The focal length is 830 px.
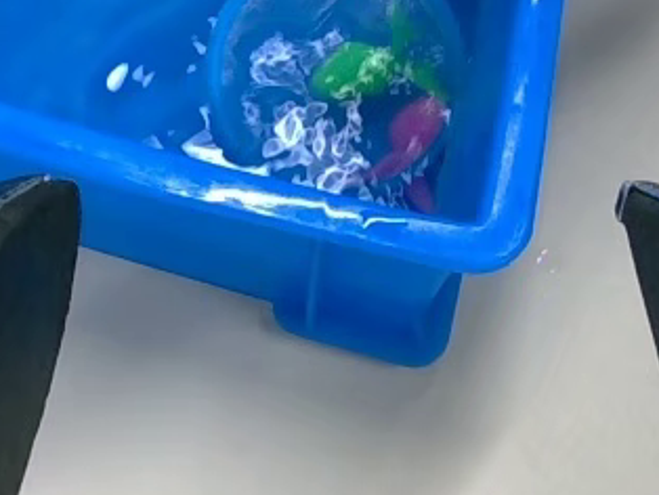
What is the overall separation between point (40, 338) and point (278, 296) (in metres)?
0.137

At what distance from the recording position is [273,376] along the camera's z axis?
22.5cm

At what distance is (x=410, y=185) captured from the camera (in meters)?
0.231

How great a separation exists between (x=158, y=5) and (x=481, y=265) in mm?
149

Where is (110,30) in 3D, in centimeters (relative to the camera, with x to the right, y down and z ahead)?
(-6.8, -6.7, 24.8)

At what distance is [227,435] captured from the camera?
0.220 m

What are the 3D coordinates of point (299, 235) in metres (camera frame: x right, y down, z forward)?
(-0.007, -0.003, 0.176)

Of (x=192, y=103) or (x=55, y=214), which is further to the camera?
(x=192, y=103)

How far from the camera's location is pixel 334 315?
8.56 inches

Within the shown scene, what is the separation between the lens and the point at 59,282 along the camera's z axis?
9.3 cm

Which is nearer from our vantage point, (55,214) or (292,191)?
(55,214)

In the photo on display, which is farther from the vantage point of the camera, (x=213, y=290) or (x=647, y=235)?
(x=213, y=290)

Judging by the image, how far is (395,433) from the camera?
222 millimetres

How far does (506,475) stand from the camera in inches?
8.57

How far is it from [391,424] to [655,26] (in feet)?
0.548

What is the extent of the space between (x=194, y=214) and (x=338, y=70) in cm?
7.0

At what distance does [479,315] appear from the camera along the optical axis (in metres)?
0.232

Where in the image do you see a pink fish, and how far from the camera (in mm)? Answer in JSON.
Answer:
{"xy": [410, 139], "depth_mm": 232}

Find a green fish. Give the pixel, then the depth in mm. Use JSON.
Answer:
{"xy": [351, 70], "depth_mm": 229}
